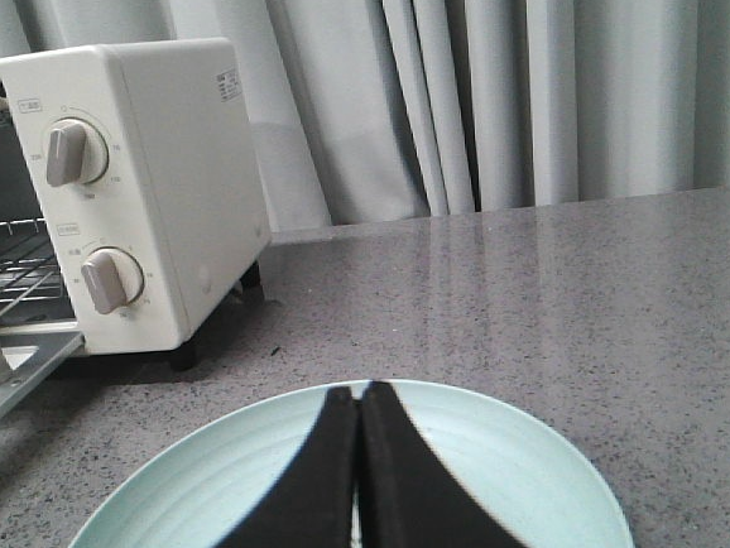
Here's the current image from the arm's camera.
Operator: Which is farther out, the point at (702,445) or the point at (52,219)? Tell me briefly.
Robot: Farther: the point at (52,219)
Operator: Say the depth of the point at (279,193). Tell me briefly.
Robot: About 694 mm.
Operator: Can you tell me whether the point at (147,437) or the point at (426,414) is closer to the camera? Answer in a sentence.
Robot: It's the point at (426,414).
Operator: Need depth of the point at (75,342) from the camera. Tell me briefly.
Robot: About 385 mm from the camera.
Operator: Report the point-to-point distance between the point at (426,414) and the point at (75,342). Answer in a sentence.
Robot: My estimate is 227 mm.
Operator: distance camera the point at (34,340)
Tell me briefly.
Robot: Estimated at 393 mm.
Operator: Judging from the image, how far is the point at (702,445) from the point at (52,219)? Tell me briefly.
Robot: Around 358 mm, point to point.
